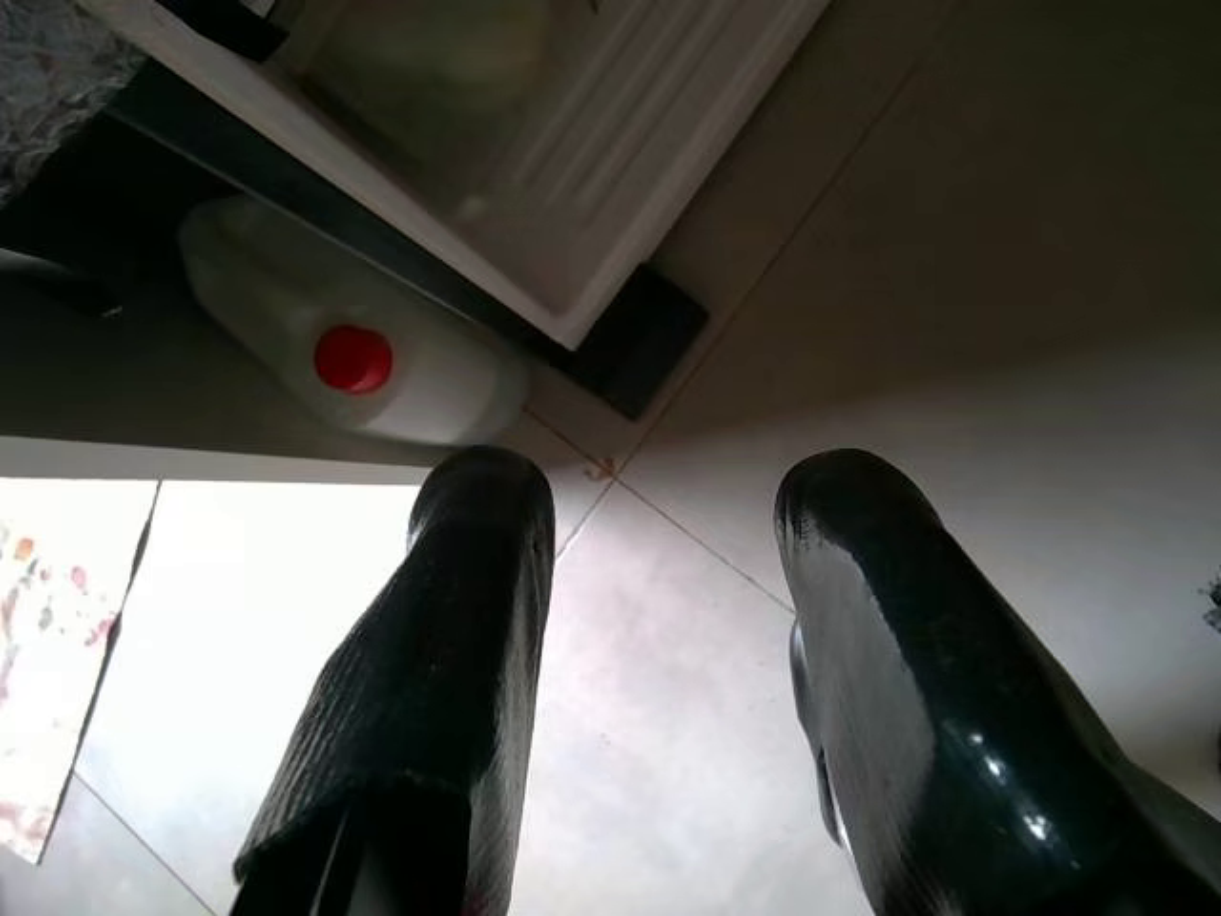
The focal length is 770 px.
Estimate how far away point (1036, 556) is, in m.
0.588
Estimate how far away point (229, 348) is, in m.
0.479
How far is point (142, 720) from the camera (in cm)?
78.8
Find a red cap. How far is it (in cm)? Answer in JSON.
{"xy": [353, 353], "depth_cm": 45.3}
